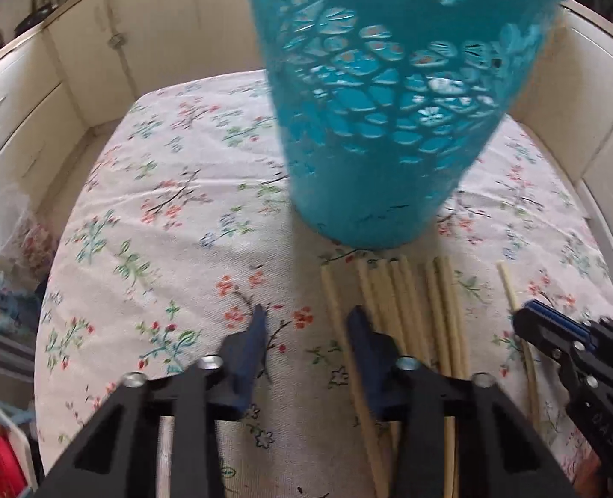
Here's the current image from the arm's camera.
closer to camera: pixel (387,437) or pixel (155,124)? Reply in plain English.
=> Pixel (387,437) is in front.
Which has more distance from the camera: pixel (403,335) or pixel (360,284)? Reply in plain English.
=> It's pixel (360,284).
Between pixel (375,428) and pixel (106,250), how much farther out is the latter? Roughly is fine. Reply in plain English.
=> I'd say 4cm.
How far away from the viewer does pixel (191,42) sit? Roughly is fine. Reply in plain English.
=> Depth: 67cm.
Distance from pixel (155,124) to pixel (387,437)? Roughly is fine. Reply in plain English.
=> Estimated: 31cm.
